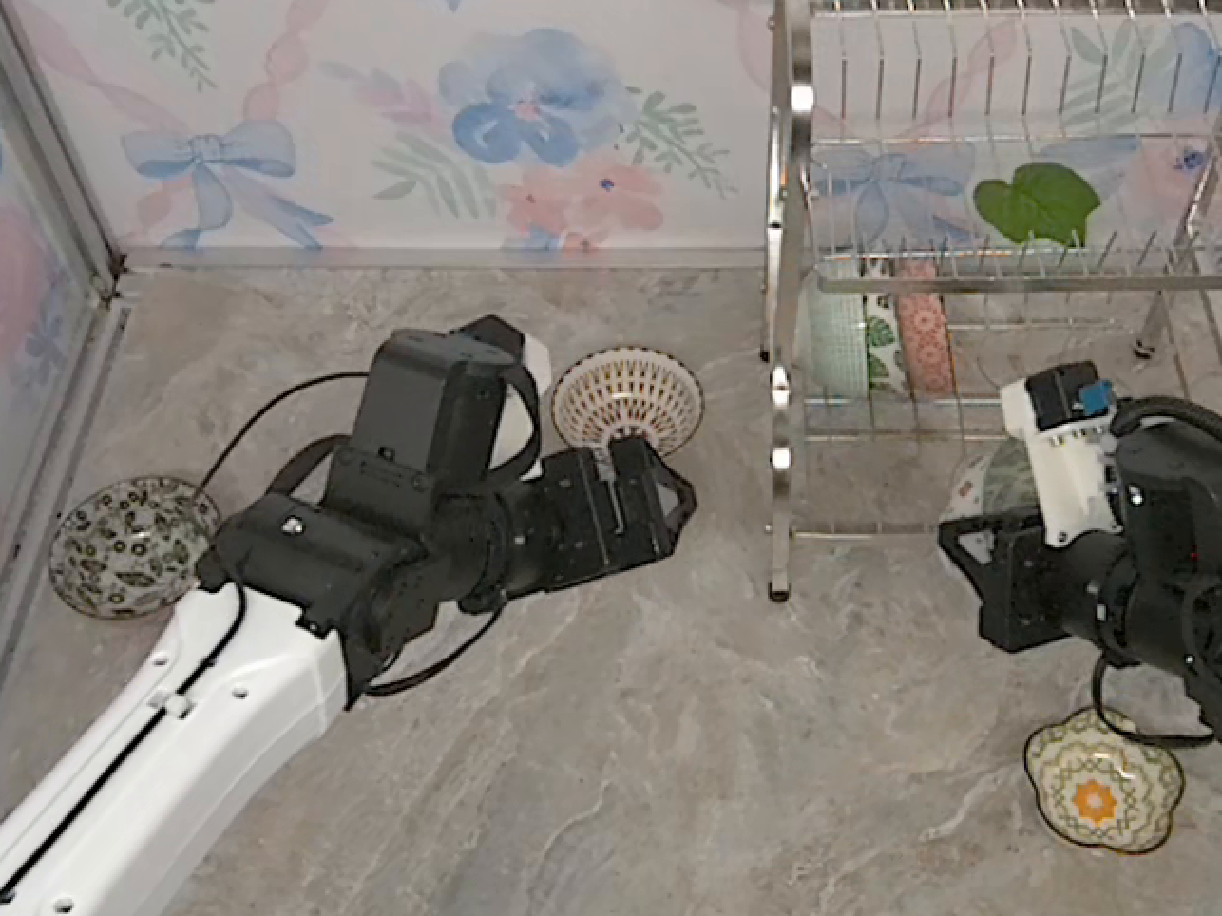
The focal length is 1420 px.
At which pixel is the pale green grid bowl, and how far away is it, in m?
(831, 318), 1.018 m
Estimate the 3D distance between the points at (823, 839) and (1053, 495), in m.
0.30
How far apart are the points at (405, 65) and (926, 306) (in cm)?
45.4
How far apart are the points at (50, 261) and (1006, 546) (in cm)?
88.2
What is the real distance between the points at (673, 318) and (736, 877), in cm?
47.8
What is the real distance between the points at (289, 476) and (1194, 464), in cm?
40.1
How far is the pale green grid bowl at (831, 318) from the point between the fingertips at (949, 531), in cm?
23.2
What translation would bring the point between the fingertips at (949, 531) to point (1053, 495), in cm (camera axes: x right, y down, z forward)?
3.8, -2.7, -9.6
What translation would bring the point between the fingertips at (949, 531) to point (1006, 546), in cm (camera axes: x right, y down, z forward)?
1.0, -0.2, -11.0
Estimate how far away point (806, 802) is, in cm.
92.5
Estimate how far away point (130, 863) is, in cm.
46.0
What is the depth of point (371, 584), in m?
0.56
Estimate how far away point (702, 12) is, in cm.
107.8
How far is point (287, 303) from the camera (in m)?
1.21
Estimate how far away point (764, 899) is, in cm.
88.3
